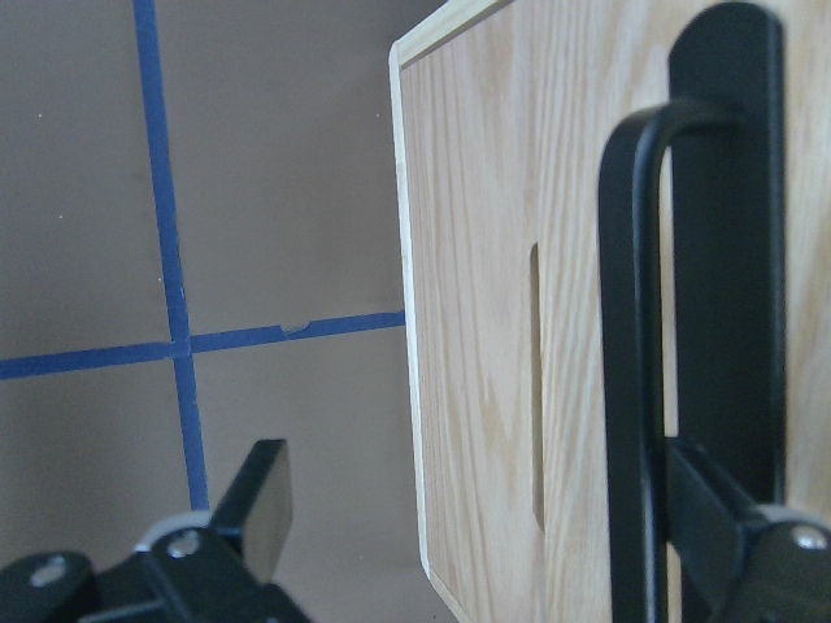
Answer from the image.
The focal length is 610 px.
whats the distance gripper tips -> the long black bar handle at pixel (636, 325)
5.5 centimeters
